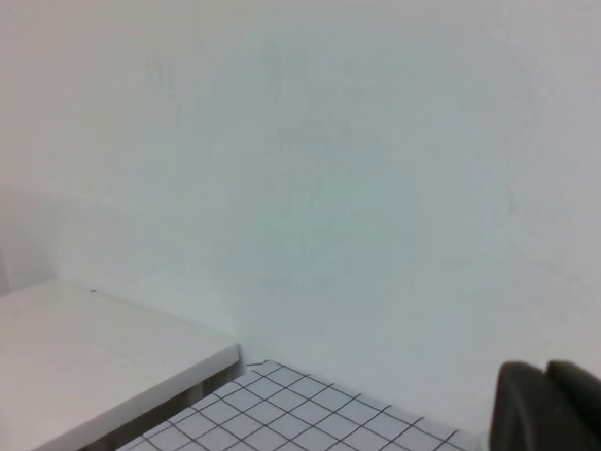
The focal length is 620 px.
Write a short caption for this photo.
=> A white ledge and a grid-lined surface sit against a plain pale wall.
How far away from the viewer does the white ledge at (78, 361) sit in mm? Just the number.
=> 868
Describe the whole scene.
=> A plain, pale wall fills most of the view. At the lower left, a flat white ledge juts out from it, and beside the ledge is a white surface marked with dark grid lines, like tiles. A dark, rounded shape, probably part of the gripper, pokes into the lower right corner.
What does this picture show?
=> It shows a mostly blank white wall with a white ledge at the lower left, a white surface with dark grid lines at the bottom, and a dark object in the lower right corner.
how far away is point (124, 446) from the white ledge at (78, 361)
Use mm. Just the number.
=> 191
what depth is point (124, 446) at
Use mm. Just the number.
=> 723
